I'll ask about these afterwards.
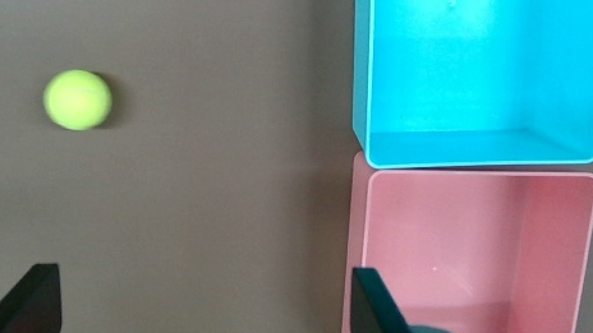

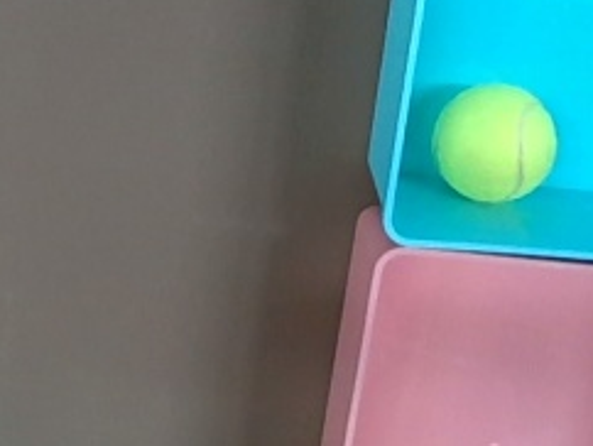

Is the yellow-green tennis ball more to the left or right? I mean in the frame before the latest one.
left

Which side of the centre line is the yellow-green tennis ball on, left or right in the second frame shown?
right

